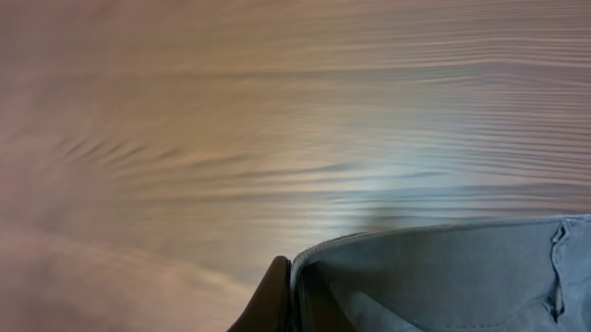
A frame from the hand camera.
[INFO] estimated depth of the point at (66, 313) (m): 0.33
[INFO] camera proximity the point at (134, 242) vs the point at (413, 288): point at (413, 288)
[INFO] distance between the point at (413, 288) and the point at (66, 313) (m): 0.37
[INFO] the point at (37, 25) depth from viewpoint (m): 0.44
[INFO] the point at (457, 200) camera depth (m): 0.25
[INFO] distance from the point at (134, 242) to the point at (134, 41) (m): 0.25
